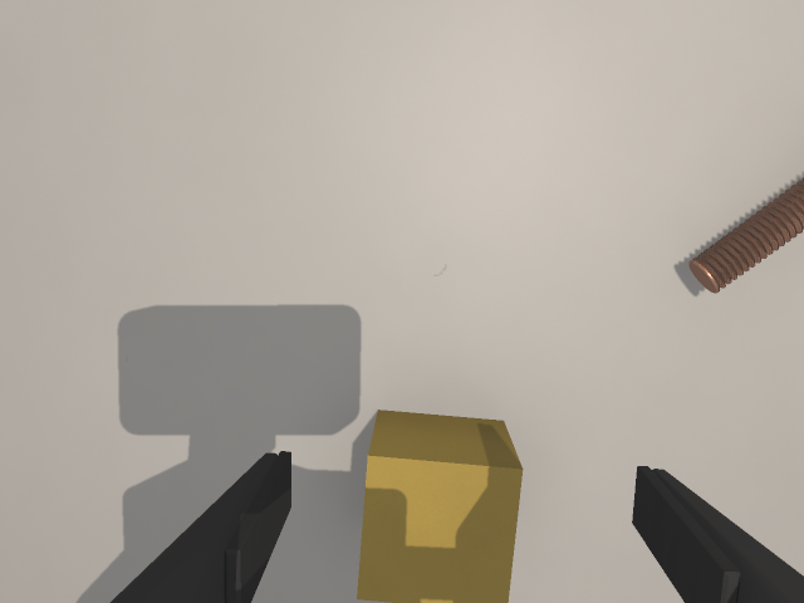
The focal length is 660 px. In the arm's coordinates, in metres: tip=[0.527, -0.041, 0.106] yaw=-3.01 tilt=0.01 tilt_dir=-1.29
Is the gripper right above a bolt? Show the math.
Bolt: pixel (751, 240)
Spot straight below the gripper: (440, 342)
Gap right in the picture: about 0.111 m
Gap up in the picture: about 0.046 m
Picture right, in the arm's axes = (cos(yaw), sin(yaw)) = (cos(-3.01), sin(-3.01)) = (-0.991, -0.131)
Picture up, in the arm's axes = (-sin(yaw), cos(yaw)) = (0.131, -0.991)
Move = gap right * picture right + gap up * picture up = 0.111 * (-0.991, -0.131) + 0.046 * (0.131, -0.991) = (-0.104, -0.060) m
Goal = tip + move = (0.527, -0.041) + (-0.104, -0.060) = (0.423, -0.101) m
Distance to move = sqrt((-0.104)^2 + (-0.060)^2) = 0.120 m
Lined up (within 0.02 m)? 0.120 >= 0.02, so no
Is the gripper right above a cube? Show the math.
Cube: pixel (439, 510)
Spot straight below the gripper: (440, 342)
Gap right in the picture: about 0.001 m
Gap up in the picture: about -0.048 m
Picture right, in the arm's axes = (cos(yaw), sin(yaw)) = (cos(-3.01), sin(-3.01)) = (-0.991, -0.131)
Picture up, in the arm's axes = (-sin(yaw), cos(yaw)) = (0.131, -0.991)
Move = gap right * picture right + gap up * picture up = 0.001 * (-0.991, -0.131) + (-0.048) * (0.131, -0.991) = (-0.007, 0.047) m
Goal = tip + move = (0.527, -0.041) + (-0.007, 0.047) = (0.520, 0.006) m
Distance to move = sqrt((-0.007)^2 + 0.047^2) = 0.048 m
Lined up (within 0.02 m)? 0.048 >= 0.02, so no
